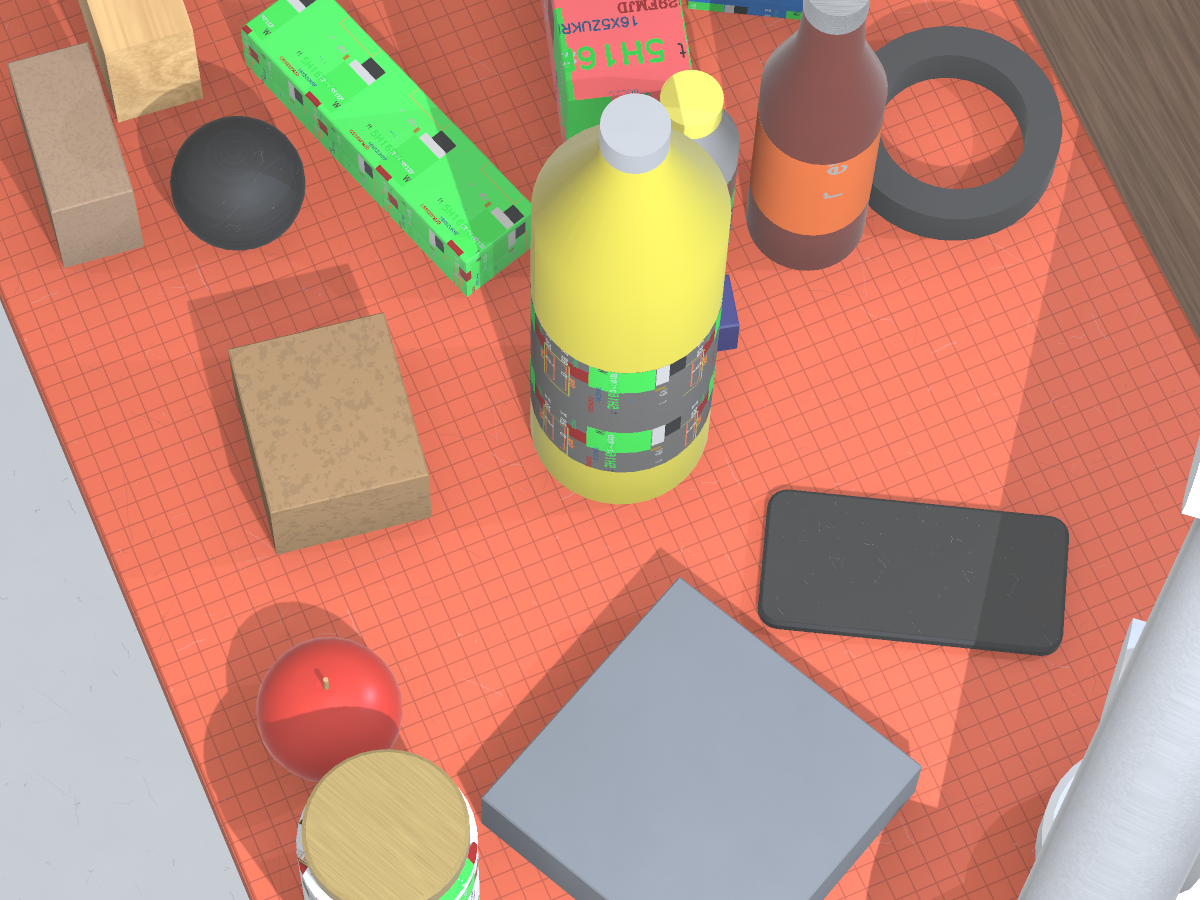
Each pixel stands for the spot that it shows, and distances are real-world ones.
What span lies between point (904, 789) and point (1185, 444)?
24.3 cm

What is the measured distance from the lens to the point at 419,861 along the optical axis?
1.754m

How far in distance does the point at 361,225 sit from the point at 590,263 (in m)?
0.303

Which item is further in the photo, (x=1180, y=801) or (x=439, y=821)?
(x=439, y=821)

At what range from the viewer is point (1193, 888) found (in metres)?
1.843

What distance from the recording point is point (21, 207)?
201.0 cm

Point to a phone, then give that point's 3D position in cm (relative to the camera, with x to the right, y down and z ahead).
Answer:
(914, 572), at (15.2, 5.9, 193.2)

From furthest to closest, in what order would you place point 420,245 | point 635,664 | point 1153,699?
point 420,245 > point 635,664 > point 1153,699

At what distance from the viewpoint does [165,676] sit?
191.3 cm

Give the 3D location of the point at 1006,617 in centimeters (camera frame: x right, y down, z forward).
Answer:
(19.5, 8.0, 192.3)

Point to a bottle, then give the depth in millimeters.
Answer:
(816, 138), 1875 millimeters

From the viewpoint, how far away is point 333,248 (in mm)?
2004

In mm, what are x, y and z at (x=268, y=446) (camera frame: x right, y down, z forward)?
(-157, -2, 1902)

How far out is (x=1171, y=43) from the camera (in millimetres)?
2376

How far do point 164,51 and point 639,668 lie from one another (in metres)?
0.394

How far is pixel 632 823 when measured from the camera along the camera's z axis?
6.058ft

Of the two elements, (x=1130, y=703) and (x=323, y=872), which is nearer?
(x=1130, y=703)

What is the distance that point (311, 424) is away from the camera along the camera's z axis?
1.907m

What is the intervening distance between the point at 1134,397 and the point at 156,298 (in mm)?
487
